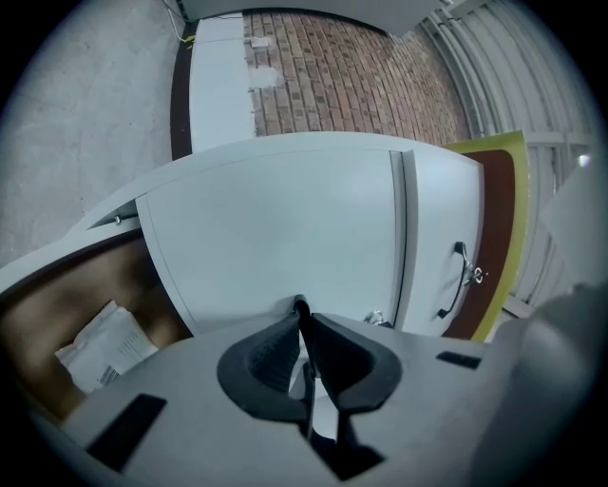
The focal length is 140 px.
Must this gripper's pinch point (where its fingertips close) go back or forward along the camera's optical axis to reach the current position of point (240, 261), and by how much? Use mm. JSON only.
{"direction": "back", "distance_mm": 23}

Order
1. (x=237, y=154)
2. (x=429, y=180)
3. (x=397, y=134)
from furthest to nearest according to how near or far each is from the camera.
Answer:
1. (x=397, y=134)
2. (x=429, y=180)
3. (x=237, y=154)

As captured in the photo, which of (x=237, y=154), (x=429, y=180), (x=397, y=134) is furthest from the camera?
(x=397, y=134)

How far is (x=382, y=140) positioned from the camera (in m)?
0.09

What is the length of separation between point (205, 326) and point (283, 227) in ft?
0.33

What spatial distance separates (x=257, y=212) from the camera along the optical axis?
8.2 centimetres

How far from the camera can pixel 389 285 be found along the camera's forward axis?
0.12 metres

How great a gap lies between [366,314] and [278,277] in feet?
0.30

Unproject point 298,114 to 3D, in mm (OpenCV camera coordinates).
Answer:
(-18, -569, 514)

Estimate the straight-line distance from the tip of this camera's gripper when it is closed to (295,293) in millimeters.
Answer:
24

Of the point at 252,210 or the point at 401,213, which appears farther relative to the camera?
the point at 401,213

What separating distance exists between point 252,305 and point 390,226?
4.78 inches

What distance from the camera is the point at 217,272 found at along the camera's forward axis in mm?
85

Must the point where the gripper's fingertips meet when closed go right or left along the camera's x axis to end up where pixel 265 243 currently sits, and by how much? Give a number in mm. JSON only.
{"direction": "left", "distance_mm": 31}

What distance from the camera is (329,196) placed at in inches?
3.47

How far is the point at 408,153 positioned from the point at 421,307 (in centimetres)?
15.9

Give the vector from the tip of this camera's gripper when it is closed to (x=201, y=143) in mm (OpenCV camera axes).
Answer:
(-398, -439, 312)

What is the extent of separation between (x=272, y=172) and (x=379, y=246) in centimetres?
9.4

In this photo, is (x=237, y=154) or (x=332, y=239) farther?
(x=332, y=239)

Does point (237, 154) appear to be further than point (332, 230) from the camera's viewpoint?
No

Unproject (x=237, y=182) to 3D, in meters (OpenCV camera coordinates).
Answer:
(-0.037, -0.035, 0.075)

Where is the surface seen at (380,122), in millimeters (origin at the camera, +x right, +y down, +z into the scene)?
(420, -654, 587)

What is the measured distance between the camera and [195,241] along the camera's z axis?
0.254 feet

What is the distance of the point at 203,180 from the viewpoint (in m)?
0.07

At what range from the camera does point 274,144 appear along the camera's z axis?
7.4 cm

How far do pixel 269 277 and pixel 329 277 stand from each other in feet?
0.14

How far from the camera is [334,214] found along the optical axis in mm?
92
